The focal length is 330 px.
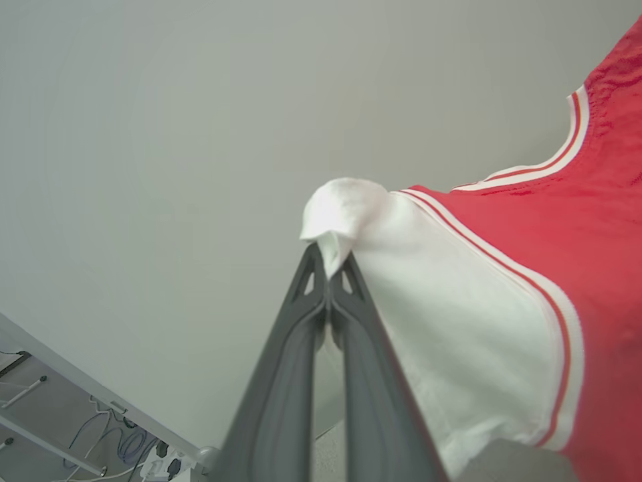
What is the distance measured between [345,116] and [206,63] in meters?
0.186

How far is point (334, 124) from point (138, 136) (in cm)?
24.8

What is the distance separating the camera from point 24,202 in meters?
0.374

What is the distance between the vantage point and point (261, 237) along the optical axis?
48.4cm

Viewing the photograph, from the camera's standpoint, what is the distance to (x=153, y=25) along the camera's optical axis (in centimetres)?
33.9

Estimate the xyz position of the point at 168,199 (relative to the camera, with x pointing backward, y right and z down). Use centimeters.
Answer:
(-42.2, -20.2, -5.5)

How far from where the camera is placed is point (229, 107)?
0.397 m

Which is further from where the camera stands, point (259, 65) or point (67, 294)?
point (67, 294)

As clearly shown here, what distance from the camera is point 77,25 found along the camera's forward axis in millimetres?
319

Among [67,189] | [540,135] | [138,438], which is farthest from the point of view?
[138,438]

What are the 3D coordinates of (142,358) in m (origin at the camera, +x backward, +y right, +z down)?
(-0.511, -0.284, 0.187)

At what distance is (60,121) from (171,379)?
417mm

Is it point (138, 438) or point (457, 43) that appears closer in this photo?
point (457, 43)

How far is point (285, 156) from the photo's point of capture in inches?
17.47

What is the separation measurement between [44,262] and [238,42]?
37.5cm

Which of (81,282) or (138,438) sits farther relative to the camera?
(138,438)

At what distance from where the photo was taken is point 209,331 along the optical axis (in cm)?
52.5

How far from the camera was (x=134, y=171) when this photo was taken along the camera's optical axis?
0.396 meters

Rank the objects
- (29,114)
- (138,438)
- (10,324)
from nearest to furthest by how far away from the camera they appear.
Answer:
(29,114), (10,324), (138,438)

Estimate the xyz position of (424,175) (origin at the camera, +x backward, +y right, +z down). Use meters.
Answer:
(-0.518, 0.165, -0.105)

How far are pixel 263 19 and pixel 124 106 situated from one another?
192 millimetres

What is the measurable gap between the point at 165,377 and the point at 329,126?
481mm

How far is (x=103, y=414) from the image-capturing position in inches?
52.35
